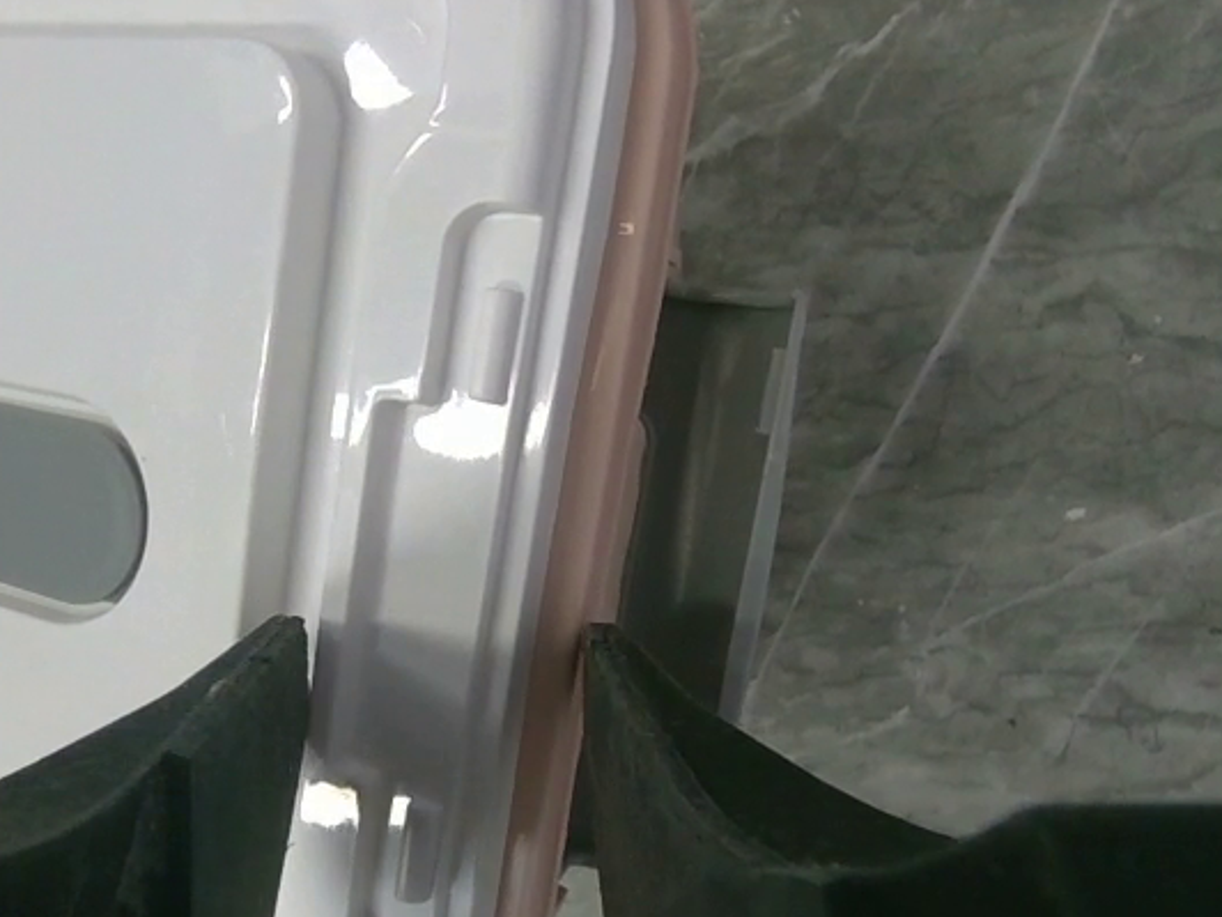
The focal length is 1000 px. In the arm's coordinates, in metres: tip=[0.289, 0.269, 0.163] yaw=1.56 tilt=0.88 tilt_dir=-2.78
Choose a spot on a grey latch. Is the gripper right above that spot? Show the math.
Grey latch: at (706, 497)
Going straight down, the gripper lands at: (441, 640)
Offset right in the picture ≈ 0.034 m
Offset up in the picture ≈ 0.021 m
Picture right, in the arm's axes = (cos(yaw), sin(yaw)) = (cos(1.56), sin(1.56)) = (0.011, 1.000)
Picture up, in the arm's axes = (-sin(yaw), cos(yaw)) = (-1.000, 0.011)
Move = offset right × picture right + offset up × picture up = 0.034 × (0.011, 1.000) + 0.021 × (-1.000, 0.011) = (-0.021, 0.034) m
Goal = tip + move = (0.289, 0.269) + (-0.021, 0.034) = (0.268, 0.303) m
Length of the move = √((-0.021)² + 0.034²) = 0.040 m
Lined up (within 0.02 m)? 0.040 ≥ 0.02, so no
